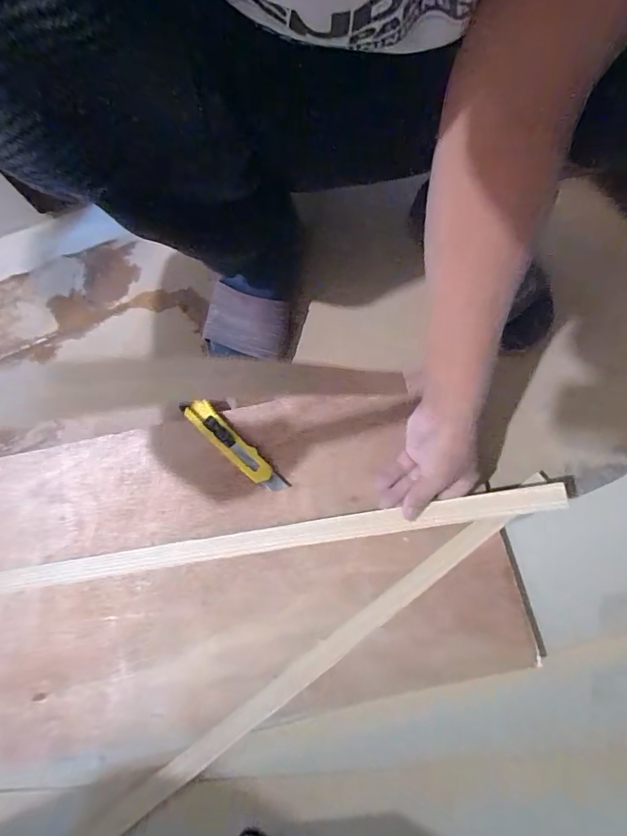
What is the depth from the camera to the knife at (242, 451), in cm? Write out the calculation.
Opposite edges: (191, 402), (279, 490)
True size across the line of sight ≈ 14.4 cm
Apparent size = √((279 − 191)² + (490 − 402)²) = 124 px
Focal length ≈ 420 px
Depth = focal length × true size / apparent size = 420 × 14.4 / 124 = 48.8 cm
